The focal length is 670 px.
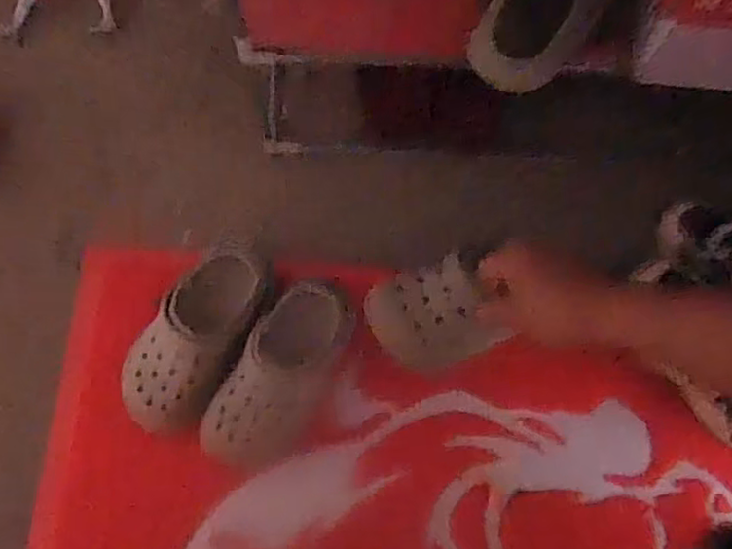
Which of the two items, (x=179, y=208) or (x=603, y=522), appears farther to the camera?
(x=179, y=208)

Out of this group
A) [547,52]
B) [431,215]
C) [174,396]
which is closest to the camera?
[547,52]

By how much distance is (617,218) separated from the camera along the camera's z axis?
25.08 inches

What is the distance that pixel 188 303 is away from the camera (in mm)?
599

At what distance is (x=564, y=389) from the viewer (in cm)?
63.8

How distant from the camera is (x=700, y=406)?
613mm

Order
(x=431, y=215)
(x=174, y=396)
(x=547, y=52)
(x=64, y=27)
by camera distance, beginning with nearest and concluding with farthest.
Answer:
1. (x=547, y=52)
2. (x=174, y=396)
3. (x=431, y=215)
4. (x=64, y=27)

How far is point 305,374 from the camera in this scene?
603mm

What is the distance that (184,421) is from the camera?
607 mm

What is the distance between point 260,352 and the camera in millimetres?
588

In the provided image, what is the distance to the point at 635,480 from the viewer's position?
0.620 metres

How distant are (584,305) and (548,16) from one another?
0.280m

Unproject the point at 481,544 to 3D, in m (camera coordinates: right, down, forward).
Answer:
(0.104, 0.245, 0.605)

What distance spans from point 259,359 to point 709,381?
408mm

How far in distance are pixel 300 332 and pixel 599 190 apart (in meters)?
0.313

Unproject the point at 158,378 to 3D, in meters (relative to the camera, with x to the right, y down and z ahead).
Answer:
(-0.185, 0.092, 0.599)

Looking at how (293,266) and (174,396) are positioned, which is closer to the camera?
(174,396)

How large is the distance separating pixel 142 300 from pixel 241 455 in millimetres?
191

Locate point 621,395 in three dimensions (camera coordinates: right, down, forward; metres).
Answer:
(0.243, 0.115, 0.634)

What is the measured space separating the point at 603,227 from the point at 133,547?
52.9cm

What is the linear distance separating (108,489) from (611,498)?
467 mm

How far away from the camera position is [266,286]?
0.628 metres

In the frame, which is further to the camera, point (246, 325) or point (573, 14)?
point (246, 325)
